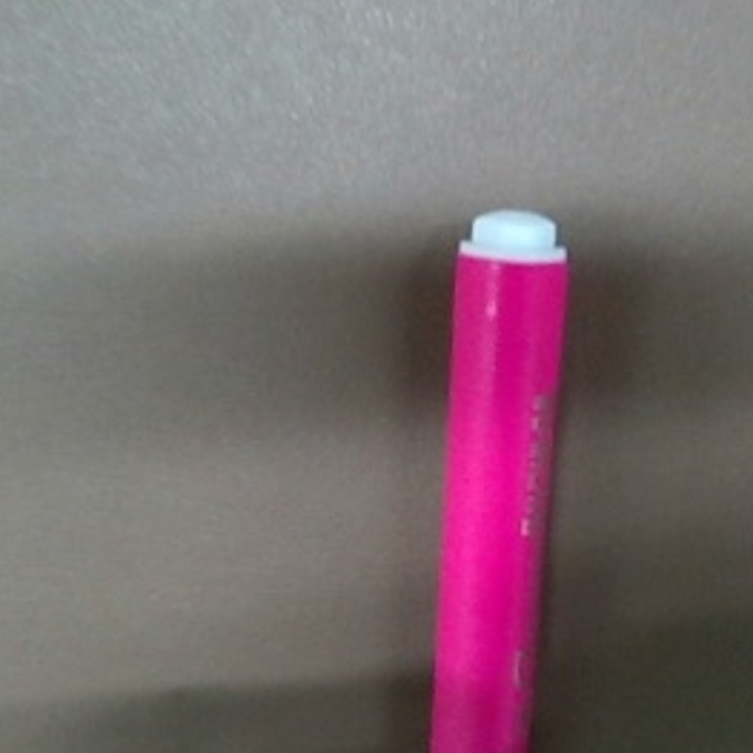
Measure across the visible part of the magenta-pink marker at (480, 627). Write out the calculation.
Actual span ≈ 1.4 cm
Edge pixels: (438, 625), (535, 631)
Span in pixels = √((535 - 438)² + (631 - 625)²) = 97 px
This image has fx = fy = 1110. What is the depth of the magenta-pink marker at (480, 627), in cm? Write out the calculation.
Depth = focal length · actual span / span in pixels = 1110 · 1.4 / 97 = 16.0 cm
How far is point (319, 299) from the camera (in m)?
0.160
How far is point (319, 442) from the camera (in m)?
0.165
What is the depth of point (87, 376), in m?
0.162
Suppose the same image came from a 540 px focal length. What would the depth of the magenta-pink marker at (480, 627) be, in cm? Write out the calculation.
Depth = focal length · actual span / span in pixels = 540 · 1.4 / 97 = 7.8 cm
